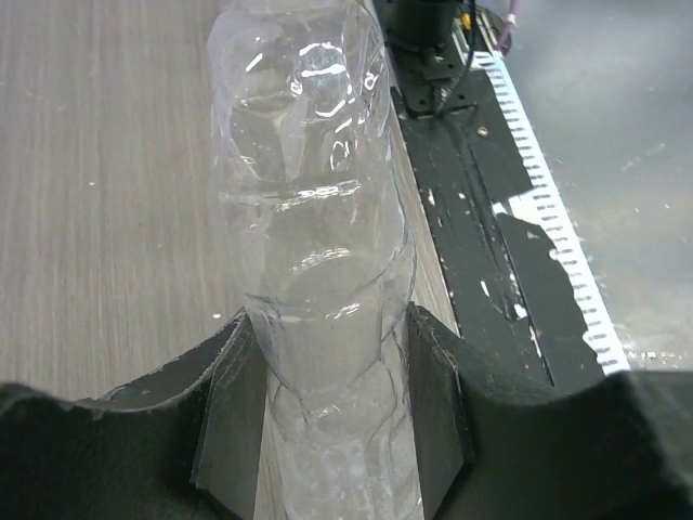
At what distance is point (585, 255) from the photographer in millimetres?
370

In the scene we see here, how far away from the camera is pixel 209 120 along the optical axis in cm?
40.6

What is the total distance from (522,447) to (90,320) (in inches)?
14.33

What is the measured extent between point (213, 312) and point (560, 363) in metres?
0.28

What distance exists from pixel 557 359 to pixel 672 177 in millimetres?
223

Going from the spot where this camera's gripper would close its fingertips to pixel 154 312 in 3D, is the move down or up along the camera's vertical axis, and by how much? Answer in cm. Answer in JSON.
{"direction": "down", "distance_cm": 2.2}

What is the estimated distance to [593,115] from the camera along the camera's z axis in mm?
424

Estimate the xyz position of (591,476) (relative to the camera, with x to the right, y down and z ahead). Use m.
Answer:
(0.024, 0.021, 0.042)

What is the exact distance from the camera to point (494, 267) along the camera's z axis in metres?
0.36

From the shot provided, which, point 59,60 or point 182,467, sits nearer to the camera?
point 182,467

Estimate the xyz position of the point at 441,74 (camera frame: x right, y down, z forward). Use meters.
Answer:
(0.095, -0.190, 0.427)

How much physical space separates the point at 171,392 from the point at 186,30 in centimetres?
48.1

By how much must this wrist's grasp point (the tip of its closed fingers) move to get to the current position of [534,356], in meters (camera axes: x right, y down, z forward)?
(0.153, 0.057, 0.188)

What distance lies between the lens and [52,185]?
37.7 centimetres

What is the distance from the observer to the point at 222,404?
0.08m

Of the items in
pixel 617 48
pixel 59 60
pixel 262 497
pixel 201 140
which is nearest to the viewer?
pixel 262 497

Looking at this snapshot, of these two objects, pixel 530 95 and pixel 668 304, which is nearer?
pixel 668 304

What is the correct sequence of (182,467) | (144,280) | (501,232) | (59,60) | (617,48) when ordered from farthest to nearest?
(617,48), (59,60), (501,232), (144,280), (182,467)

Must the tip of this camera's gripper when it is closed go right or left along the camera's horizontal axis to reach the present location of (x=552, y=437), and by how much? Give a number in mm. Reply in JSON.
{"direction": "right", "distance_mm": 26}

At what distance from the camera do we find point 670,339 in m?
0.34

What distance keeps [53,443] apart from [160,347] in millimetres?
318

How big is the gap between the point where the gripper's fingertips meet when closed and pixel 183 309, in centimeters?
23.3

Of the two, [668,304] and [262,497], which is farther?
[668,304]

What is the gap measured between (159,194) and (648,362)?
1.427 feet

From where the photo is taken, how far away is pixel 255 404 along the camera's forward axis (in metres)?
0.11

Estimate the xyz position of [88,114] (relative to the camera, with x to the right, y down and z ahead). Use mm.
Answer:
(-250, -143, 405)

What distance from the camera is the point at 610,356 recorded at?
33.9cm
